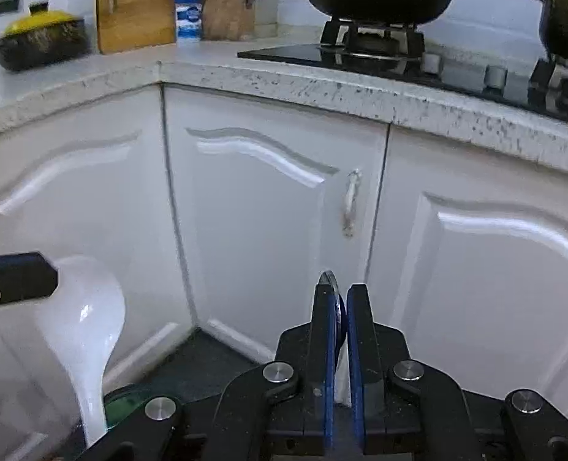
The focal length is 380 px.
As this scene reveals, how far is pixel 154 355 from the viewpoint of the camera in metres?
0.908

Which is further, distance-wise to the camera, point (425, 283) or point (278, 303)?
point (278, 303)

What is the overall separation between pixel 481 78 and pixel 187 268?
0.759 meters

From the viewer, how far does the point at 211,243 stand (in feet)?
2.628

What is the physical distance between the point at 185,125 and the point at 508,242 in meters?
0.580

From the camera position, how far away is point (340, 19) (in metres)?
0.706

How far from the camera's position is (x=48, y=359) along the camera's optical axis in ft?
2.038

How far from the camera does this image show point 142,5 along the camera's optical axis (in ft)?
2.609

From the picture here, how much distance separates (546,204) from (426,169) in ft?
0.541

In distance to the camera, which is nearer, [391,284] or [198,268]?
[391,284]

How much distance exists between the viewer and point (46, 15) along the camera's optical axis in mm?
661

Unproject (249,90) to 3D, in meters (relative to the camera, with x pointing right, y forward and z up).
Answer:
(-0.055, 0.534, 0.206)

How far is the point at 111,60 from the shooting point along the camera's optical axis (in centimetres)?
66.4

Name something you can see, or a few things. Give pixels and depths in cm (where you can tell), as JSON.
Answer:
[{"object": "metal spoon", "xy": [328, 283]}, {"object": "stone counter", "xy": [267, 81], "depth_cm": 50.8}]

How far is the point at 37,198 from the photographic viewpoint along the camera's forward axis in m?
0.527

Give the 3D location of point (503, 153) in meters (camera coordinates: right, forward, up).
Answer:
(0.259, 0.386, 0.089)

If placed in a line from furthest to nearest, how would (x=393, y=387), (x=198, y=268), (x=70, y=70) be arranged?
(x=198, y=268)
(x=70, y=70)
(x=393, y=387)

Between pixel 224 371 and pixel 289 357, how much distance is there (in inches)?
36.99
